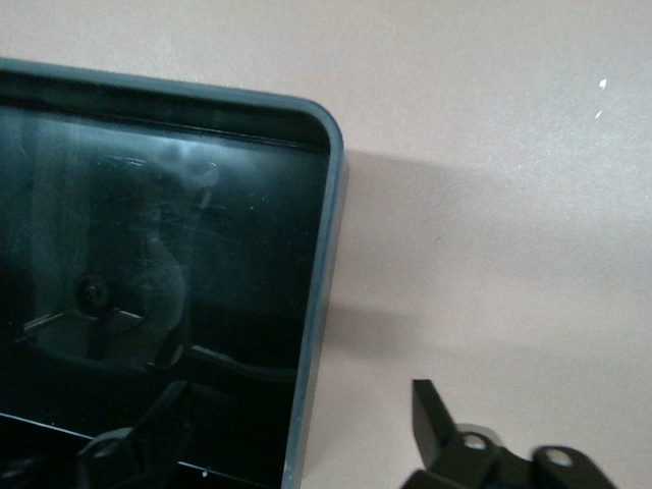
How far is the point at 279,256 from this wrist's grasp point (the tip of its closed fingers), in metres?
0.085

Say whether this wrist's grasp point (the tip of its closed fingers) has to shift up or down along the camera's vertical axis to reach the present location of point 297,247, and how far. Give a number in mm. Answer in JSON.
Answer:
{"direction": "up", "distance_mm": 59}

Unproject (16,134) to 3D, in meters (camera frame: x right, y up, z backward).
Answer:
(-0.194, 0.069, -0.243)

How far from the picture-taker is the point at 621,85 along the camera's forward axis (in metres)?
0.182

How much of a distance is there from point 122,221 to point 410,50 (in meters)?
0.192

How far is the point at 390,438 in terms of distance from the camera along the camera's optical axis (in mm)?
238

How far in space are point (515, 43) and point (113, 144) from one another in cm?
22.5

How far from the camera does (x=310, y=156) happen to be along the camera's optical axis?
0.213m

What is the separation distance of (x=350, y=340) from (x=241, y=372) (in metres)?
0.074

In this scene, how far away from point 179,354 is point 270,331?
65mm

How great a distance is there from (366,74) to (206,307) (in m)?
0.162

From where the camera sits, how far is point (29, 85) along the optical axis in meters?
0.155

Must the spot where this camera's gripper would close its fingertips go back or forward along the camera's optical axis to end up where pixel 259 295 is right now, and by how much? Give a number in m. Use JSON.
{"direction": "forward", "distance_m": 0.071}

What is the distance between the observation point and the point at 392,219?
0.212 m

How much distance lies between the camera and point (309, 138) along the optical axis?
0.597 ft

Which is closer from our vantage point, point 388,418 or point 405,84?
point 405,84

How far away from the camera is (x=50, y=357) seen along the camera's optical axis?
10.73 inches

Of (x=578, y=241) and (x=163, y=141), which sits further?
(x=163, y=141)

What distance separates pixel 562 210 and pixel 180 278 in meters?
0.217

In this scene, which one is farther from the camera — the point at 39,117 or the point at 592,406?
the point at 39,117

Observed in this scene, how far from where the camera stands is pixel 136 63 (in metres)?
0.221

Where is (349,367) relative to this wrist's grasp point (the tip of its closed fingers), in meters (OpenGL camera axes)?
(0.023, -0.012, -0.069)

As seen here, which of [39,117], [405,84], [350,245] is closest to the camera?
[405,84]

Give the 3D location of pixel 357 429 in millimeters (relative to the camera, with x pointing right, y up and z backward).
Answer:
(17, -112, -240)

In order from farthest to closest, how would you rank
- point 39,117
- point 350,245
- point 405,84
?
point 39,117 > point 350,245 > point 405,84

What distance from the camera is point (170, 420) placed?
130 mm

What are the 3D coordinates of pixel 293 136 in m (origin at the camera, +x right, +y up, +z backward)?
(-0.016, 0.051, -0.184)
